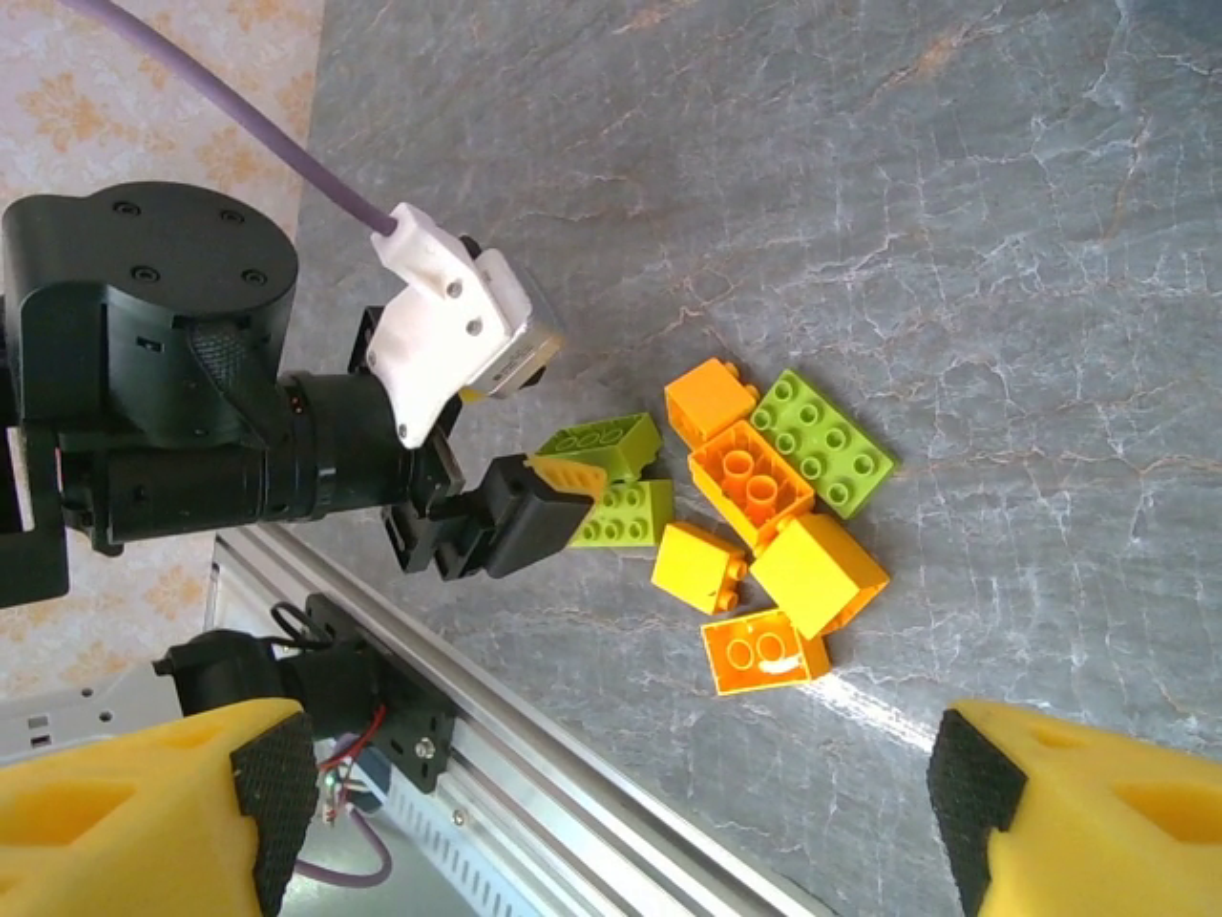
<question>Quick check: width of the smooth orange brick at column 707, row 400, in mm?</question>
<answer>Approx. 38 millimetres</answer>
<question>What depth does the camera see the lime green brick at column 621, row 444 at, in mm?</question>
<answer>Approx. 360 millimetres</answer>
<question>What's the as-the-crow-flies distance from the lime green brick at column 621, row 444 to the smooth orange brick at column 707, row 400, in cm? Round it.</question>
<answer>Approx. 5 centimetres</answer>
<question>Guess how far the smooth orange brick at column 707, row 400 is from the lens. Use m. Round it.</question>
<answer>Approx. 0.34 metres</answer>
